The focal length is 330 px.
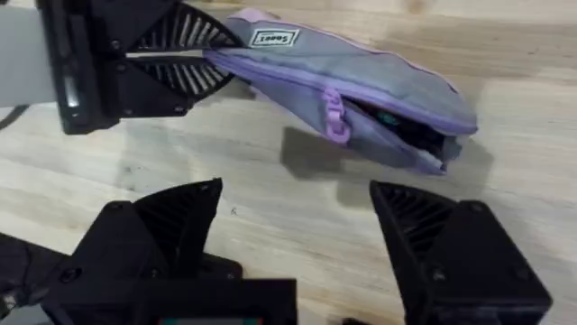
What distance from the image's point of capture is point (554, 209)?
283 mm

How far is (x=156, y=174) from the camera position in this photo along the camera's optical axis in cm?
40.9

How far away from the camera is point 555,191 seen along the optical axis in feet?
0.914

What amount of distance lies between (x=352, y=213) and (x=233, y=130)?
0.155m

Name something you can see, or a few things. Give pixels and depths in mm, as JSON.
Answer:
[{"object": "lavender bag", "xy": [361, 77], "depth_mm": 215}]

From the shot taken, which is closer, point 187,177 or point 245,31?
point 245,31

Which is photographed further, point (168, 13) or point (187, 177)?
point (187, 177)

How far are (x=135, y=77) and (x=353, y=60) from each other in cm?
15.1

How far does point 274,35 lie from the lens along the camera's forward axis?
259 mm

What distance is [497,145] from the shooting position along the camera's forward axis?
28.4 centimetres

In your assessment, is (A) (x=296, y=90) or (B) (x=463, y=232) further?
(A) (x=296, y=90)

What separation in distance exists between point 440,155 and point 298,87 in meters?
0.117

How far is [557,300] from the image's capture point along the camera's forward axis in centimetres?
29.9

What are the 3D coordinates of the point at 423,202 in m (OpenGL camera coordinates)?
(0.060, -0.021, -0.150)

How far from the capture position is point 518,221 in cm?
29.3

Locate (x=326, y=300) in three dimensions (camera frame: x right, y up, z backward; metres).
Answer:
(0.039, -0.163, -0.376)

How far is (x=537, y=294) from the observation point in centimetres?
9.9

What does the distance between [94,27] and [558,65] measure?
0.338 m
